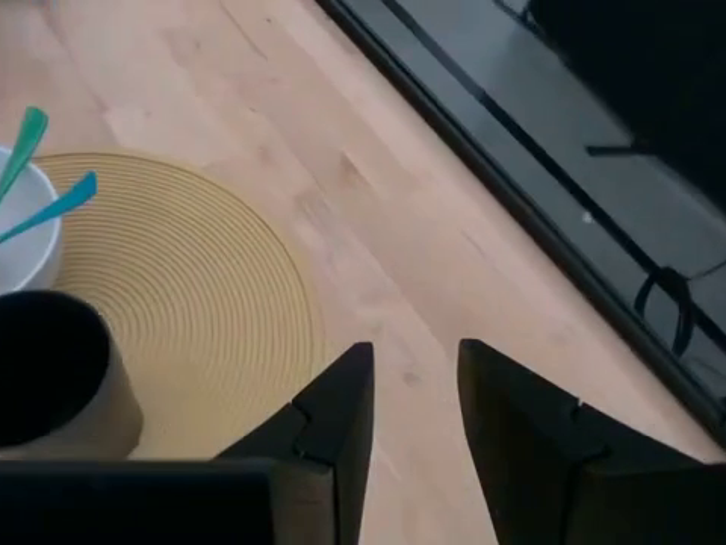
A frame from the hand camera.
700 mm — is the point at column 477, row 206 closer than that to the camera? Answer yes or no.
Yes

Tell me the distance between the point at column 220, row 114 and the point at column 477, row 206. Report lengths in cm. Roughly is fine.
28 cm or so.

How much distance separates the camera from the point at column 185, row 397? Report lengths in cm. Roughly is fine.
Depth: 35 cm.

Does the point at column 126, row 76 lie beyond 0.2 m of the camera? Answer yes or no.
Yes

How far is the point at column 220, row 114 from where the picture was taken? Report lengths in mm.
About 493 mm from the camera.

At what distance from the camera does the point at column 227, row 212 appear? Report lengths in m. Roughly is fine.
About 0.43 m from the camera.

